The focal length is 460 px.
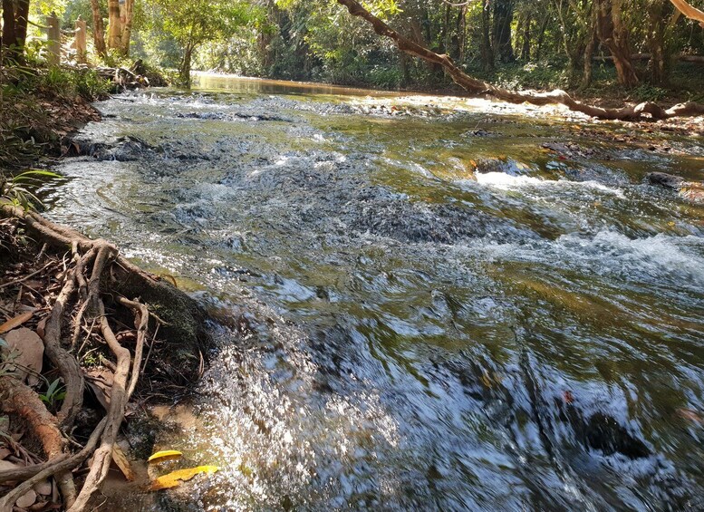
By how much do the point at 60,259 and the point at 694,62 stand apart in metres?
24.8

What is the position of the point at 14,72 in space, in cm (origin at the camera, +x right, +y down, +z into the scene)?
(-559, -304, 764)

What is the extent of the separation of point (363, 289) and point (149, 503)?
7.84ft

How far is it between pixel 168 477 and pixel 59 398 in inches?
23.2

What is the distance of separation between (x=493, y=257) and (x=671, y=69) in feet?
66.6

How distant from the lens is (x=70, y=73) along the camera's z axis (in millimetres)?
10570

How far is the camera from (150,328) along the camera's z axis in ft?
8.52

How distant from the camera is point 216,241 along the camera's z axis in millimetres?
4461

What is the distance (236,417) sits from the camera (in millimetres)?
2322

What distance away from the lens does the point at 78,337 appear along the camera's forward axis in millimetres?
2305

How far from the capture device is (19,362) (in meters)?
2.00

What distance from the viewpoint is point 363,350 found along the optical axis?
9.96ft

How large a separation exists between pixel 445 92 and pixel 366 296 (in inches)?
1023

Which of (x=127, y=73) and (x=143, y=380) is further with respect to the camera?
(x=127, y=73)

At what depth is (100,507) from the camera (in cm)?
167

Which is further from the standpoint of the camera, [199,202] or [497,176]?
[497,176]

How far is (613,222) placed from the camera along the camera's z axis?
5.89 metres

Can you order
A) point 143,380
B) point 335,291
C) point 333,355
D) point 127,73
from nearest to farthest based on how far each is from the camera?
point 143,380 → point 333,355 → point 335,291 → point 127,73

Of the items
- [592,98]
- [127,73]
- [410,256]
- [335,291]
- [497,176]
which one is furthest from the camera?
[592,98]

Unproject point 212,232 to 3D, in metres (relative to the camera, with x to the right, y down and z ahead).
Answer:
(-1.42, -0.24, 4.69)

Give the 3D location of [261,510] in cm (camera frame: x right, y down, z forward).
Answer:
(-36, 102, 185)

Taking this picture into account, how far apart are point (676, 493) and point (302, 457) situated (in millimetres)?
1883
